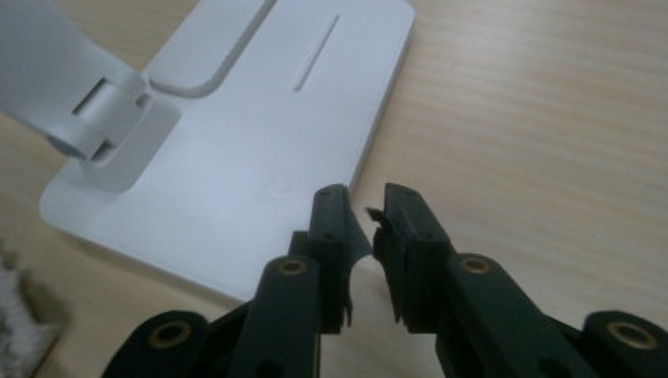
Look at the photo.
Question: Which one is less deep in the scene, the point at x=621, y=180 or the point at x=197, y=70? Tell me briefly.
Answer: The point at x=621, y=180 is nearer the lens.

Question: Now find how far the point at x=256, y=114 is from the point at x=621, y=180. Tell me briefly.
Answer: Best guess: 178 millimetres.

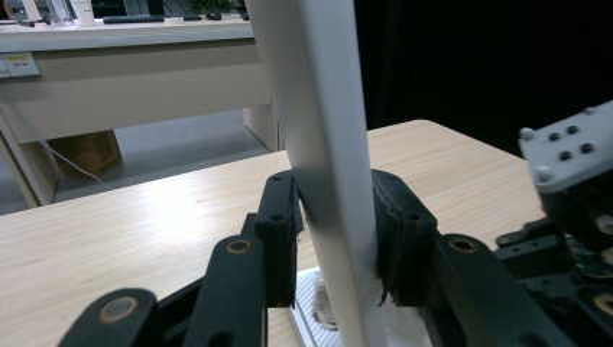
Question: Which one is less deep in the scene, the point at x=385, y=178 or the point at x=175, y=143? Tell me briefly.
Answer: The point at x=385, y=178 is nearer the lens.

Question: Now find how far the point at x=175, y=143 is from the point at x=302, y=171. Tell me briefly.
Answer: Best guess: 2177 millimetres.

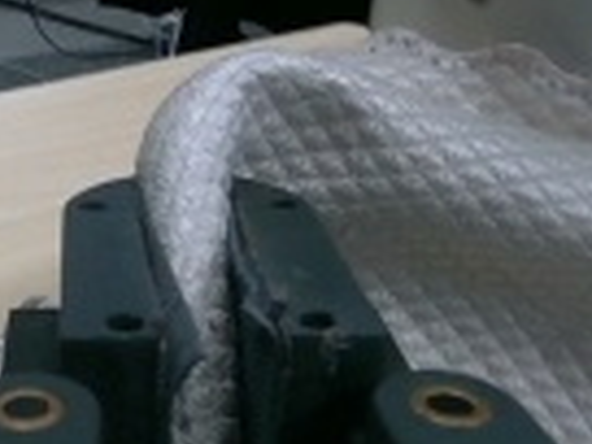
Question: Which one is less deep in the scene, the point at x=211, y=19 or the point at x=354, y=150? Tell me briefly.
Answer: The point at x=354, y=150 is nearer the lens.

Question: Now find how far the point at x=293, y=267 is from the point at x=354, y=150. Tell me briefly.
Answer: Best guess: 37 millimetres.

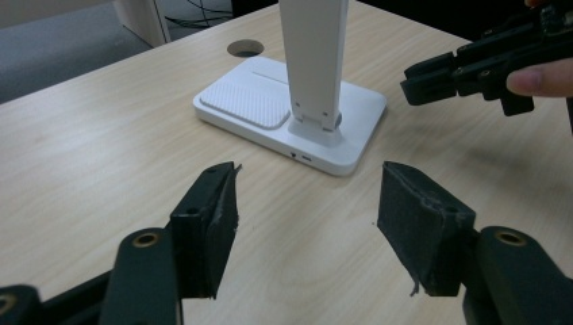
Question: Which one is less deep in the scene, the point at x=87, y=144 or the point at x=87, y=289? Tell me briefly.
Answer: The point at x=87, y=289 is nearer the lens.

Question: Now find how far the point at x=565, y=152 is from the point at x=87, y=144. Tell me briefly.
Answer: Best guess: 456 millimetres.

